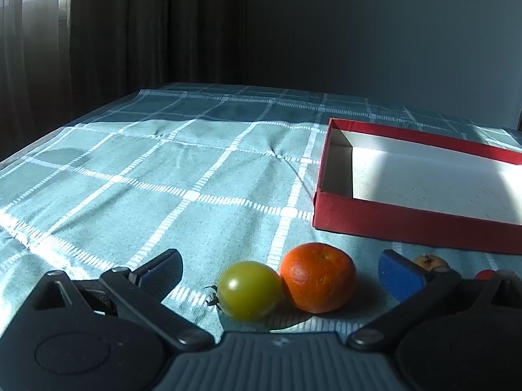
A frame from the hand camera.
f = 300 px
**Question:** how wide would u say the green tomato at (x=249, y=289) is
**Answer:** 3.4 centimeters

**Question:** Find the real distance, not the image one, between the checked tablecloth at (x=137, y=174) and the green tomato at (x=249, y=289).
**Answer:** 20.3 centimeters

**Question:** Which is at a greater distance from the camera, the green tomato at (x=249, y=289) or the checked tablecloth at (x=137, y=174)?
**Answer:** the checked tablecloth

